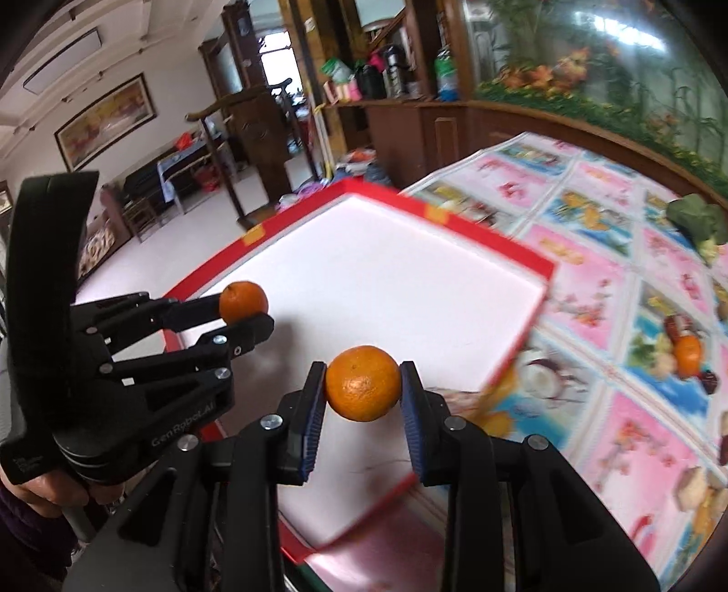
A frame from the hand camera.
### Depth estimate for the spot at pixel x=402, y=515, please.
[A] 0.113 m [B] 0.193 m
[A] 0.113 m

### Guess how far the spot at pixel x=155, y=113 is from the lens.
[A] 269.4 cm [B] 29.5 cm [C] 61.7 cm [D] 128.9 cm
[A] 269.4 cm

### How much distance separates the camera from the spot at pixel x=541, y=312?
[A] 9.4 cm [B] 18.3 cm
[B] 18.3 cm

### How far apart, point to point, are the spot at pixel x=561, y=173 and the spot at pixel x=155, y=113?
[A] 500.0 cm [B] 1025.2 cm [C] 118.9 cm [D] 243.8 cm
[A] 500.0 cm

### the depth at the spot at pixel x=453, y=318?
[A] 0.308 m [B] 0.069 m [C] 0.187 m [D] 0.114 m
[C] 0.187 m

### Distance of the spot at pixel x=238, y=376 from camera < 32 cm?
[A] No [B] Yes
[B] Yes

